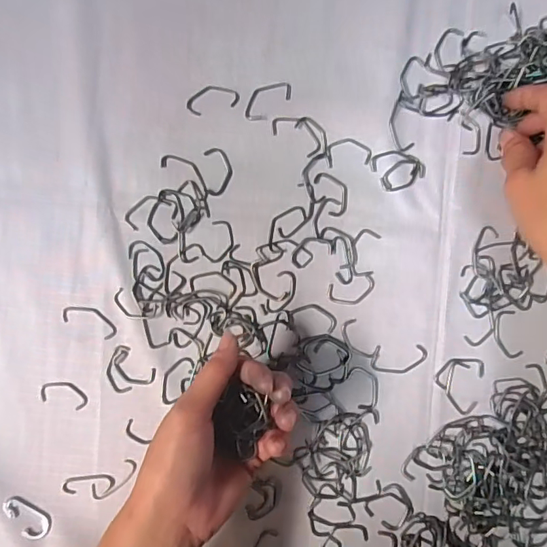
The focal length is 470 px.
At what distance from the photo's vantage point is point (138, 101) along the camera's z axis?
1.145 ft

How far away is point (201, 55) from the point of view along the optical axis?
0.35 metres

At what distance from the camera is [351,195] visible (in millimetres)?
351

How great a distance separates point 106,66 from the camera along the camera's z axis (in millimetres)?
346

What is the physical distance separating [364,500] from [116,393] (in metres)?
0.20

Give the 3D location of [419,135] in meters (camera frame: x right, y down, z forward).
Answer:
(0.108, -0.102, 0.350)

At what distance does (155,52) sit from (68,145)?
9.4 centimetres

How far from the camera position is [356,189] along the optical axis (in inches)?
13.81

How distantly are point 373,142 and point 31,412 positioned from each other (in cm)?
32.3

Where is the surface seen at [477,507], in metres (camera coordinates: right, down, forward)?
(0.150, 0.172, 0.347)

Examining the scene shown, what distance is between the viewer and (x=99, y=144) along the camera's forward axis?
34.7cm

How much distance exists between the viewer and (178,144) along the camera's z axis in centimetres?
34.9

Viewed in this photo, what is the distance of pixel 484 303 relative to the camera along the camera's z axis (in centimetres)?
34.9

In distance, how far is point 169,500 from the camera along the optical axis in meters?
0.26

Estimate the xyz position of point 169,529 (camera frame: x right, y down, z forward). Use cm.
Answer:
(-5.6, 13.9, 25.7)

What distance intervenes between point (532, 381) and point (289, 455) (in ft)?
0.62

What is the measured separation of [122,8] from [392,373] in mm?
333

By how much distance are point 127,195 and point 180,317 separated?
0.10 meters
